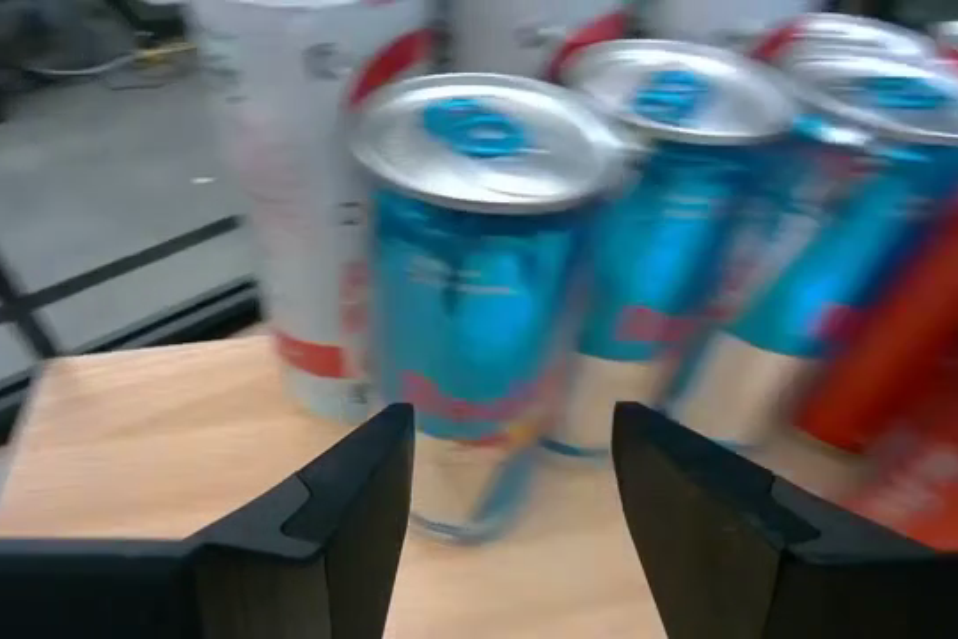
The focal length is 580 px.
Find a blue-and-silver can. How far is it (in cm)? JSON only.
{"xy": [896, 144], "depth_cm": 12.7}
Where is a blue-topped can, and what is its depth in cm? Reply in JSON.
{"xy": [698, 105], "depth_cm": 12.9}
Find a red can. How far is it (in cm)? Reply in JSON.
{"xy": [942, 494], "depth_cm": 15.6}
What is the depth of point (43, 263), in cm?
150.4
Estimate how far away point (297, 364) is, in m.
0.199
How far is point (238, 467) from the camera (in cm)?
20.8
